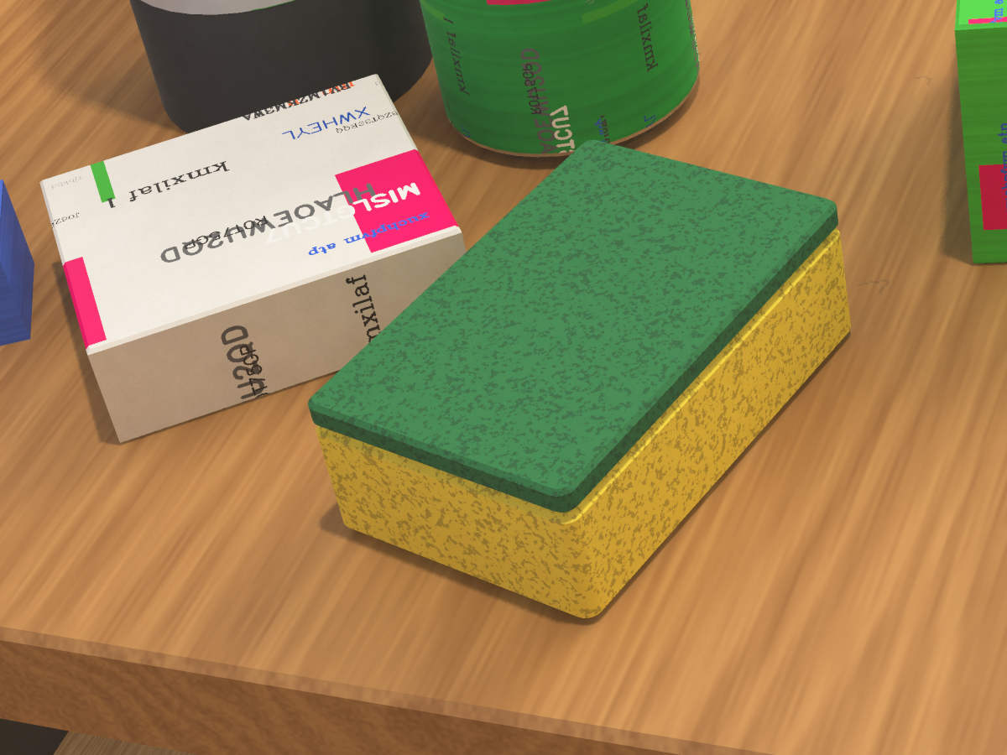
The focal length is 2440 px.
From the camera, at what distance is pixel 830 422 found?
1.670 feet

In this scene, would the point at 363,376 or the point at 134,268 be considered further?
the point at 134,268

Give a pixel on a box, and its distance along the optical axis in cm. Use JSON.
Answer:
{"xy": [247, 252], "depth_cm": 54.9}

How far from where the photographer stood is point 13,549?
526 millimetres

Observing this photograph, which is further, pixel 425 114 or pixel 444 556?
pixel 425 114

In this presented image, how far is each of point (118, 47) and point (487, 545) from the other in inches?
10.52

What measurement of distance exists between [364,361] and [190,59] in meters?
0.159

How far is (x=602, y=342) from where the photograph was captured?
0.487 metres

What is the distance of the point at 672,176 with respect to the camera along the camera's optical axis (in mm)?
527

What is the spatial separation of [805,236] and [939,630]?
0.297 ft

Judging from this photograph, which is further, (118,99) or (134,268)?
(118,99)

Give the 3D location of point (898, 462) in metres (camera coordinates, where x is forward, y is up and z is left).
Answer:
(0.495, -0.017, -0.080)

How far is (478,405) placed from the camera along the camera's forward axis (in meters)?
0.478

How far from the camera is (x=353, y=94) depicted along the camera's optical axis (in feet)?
1.948

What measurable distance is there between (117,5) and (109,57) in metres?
0.029

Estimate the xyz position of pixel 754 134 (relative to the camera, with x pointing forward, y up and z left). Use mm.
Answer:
(597, 59, -62)

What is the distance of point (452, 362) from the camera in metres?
0.490

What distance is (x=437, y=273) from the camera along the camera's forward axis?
21.48 inches
